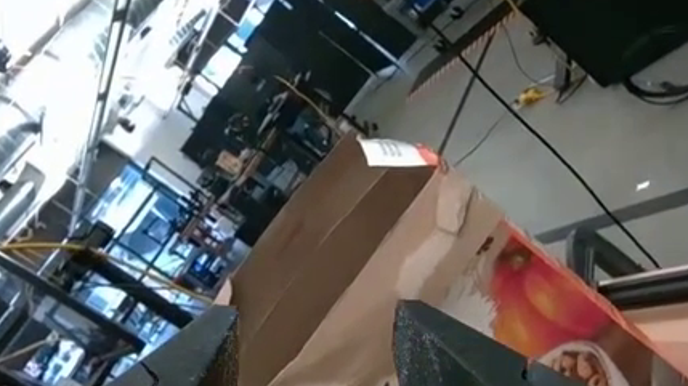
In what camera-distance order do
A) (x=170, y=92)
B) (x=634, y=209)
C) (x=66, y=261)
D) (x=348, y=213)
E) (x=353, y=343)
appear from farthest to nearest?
(x=170, y=92), (x=634, y=209), (x=66, y=261), (x=348, y=213), (x=353, y=343)

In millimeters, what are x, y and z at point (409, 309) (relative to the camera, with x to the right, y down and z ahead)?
(13, 23, 105)

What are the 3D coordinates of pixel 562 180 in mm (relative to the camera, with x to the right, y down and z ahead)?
(906, -49, 2329)

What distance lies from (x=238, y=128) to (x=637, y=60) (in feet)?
11.140

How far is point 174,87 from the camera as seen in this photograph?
4858mm

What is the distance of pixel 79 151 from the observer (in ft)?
14.705

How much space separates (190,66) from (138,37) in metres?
0.546

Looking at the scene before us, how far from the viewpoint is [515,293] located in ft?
1.082

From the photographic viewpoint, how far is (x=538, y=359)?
33.8 centimetres

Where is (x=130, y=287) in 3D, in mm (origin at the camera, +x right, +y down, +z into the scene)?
(-543, 240, 1247)

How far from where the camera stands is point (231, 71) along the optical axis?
4908mm

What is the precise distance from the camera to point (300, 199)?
37.5 cm

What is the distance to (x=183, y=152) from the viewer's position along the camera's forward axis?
15.844 ft

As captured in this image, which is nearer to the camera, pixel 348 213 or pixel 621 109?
pixel 348 213

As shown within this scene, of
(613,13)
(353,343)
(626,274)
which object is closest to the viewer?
(353,343)

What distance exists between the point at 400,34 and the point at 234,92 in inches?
65.80

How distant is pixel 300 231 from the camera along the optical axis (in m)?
0.371

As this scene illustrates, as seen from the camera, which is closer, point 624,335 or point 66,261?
point 624,335

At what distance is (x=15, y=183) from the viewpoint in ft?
14.085

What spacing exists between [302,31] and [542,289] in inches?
195.20

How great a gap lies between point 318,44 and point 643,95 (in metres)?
3.382

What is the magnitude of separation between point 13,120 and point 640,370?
469.5cm
